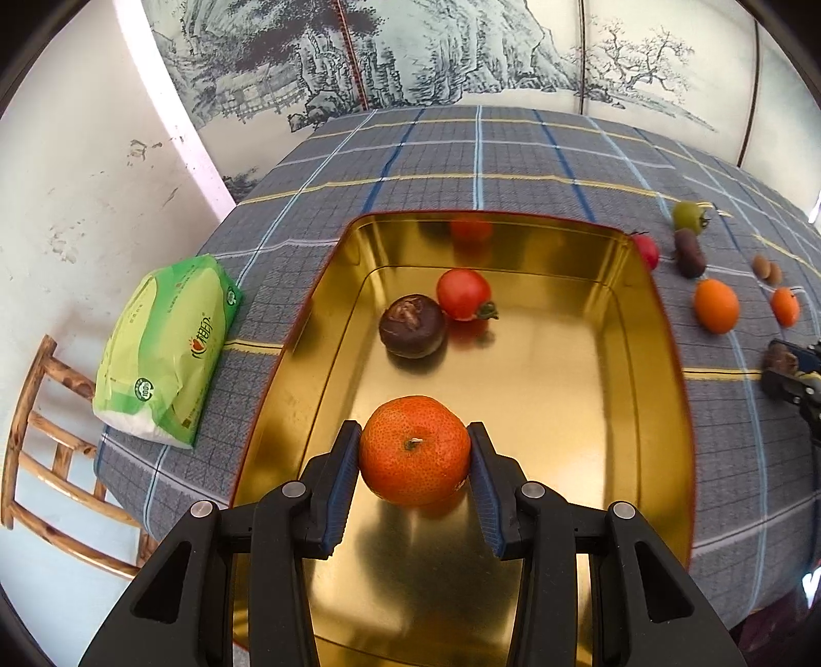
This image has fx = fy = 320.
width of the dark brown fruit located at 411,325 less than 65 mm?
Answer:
Yes.
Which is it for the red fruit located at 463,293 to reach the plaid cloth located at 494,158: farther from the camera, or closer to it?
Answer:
Farther.
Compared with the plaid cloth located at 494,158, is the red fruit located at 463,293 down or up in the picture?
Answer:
Down.
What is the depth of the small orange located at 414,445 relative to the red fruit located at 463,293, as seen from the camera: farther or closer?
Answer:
Closer.
